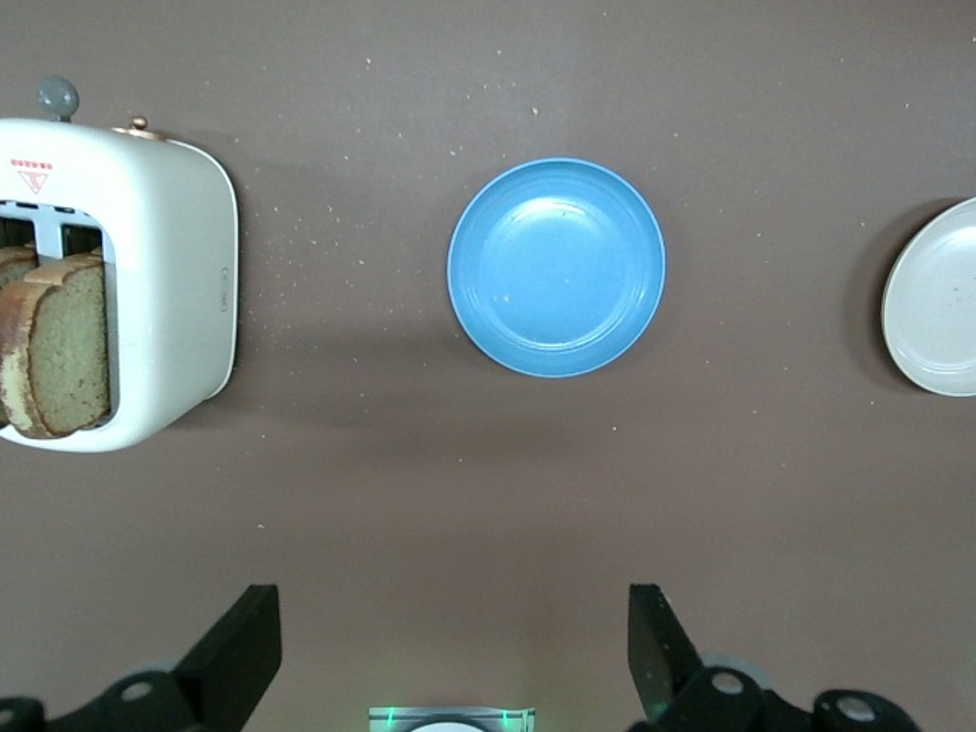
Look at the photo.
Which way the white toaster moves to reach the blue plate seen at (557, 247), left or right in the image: right.
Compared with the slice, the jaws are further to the right in the image.
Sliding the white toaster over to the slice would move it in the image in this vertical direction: down.
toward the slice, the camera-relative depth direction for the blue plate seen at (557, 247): closer
